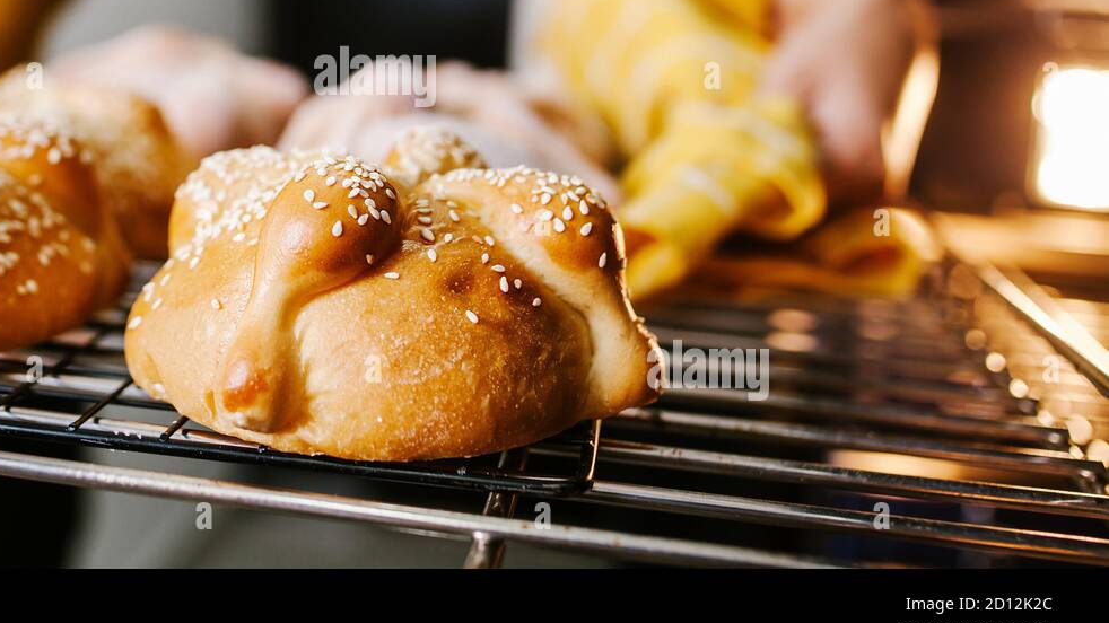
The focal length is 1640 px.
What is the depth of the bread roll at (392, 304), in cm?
36.1
